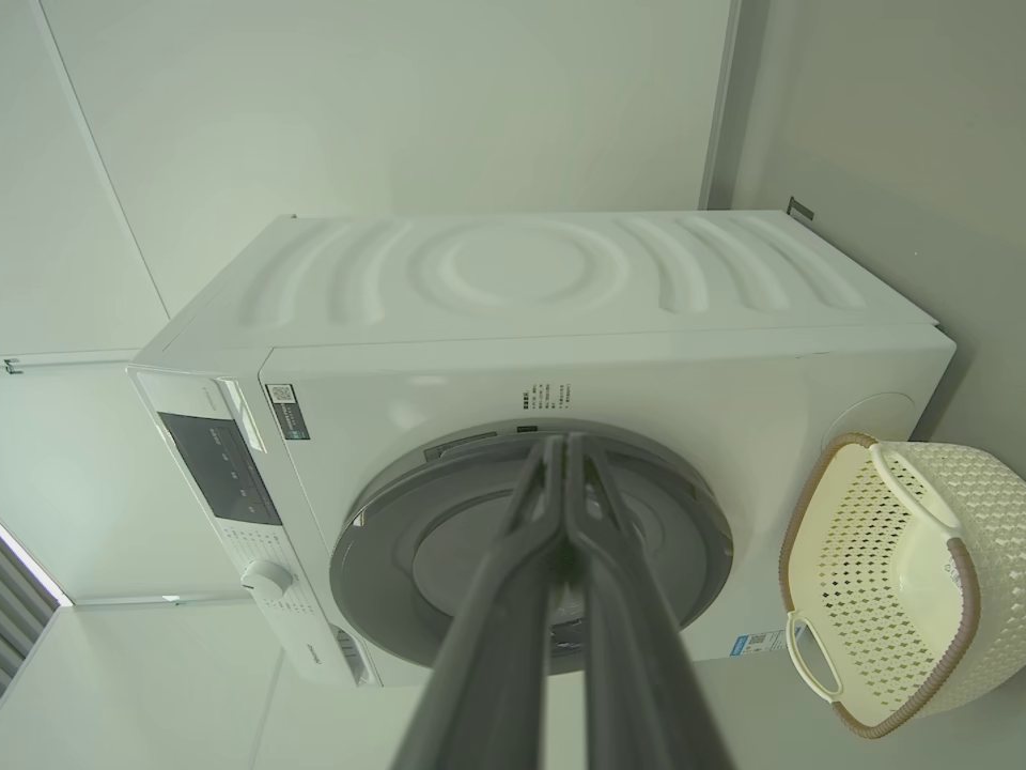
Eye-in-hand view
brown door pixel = Not visible
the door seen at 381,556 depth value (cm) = 56.9
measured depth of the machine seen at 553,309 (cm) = 54.5
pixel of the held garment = Held garment not visible
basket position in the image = 1022,556
